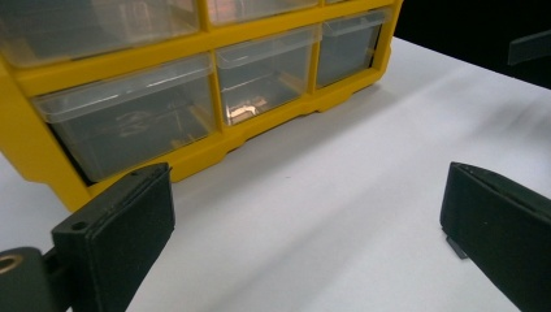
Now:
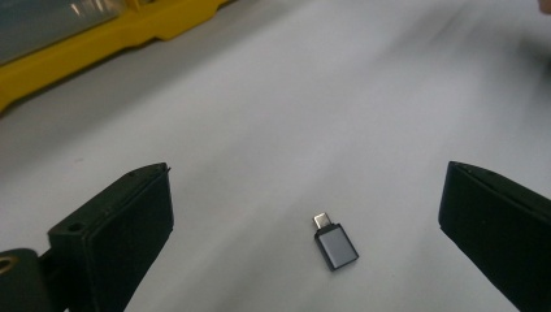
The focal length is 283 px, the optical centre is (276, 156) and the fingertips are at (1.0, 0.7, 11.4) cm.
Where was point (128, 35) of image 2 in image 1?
[305, 108]
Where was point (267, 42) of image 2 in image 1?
[387, 118]
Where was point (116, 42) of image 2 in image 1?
[298, 111]
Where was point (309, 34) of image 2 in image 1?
[416, 115]
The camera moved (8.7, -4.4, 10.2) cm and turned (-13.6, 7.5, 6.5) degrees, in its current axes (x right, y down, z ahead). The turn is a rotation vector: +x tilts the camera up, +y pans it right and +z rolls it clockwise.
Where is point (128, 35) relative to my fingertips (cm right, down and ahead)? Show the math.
Match in image 1: (305, 108)
Lens distortion: small
Corrected for the turn = (305, 108) rotated by (13.6, -7.5, -6.5) degrees = (258, 34)
Parallax in x = 258 - 128 = 130 px
Pixels from centre = 258 - 276 = -18 px
Depth = (focal length * move right - pixels from centre * move ahead) / parallax = (283 * 8.7 - (-18) * 10.2) / 130 = (2462.1 - (-183.6)) / 130 = 2645.7 / 130 = 20.4 cm
Right of the camera: about -10.9 cm
Down from the camera: about -8.7 cm
From the fingertips = (right, down, depth) - fingertips = (-10.9, -8.7, 20.4) - (1.0, 0.7, 11.4) = (-11.9, -9.4, 9.0) cm
Is that point where the fingertips would close? no
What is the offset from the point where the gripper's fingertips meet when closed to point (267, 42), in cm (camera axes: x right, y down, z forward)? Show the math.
Match in image 1: (387, 118)
Lens distortion: small
Corrected for the turn = (387, 118) rotated by (13.6, -7.5, -6.5) degrees = (343, 38)
Parallax in x = 343 - 267 = 76 px
Pixels from centre = 343 - 276 = 67 px
Depth = (focal length * move right - pixels from centre * move ahead) / parallax = (283 * 8.7 - 67 * 10.2) / 76 = (2462.1 - 683.4) / 76 = 1778.7 / 76 = 23.4 cm
Right of the camera = (x - centre x) * depth / focal length = (267 - 276) * 23.4 / 283 = -0.7 cm
Down from the camera = (y - centre y) * depth / focal length = (42 - 156) * 23.4 / 283 = -9.4 cm
From the fingertips = (right, down, depth) - fingertips = (-0.7, -9.4, 23.4) - (1.0, 0.7, 11.4) = (-1.7, -10.1, 12.0) cm
Is that point where the fingertips would close? no
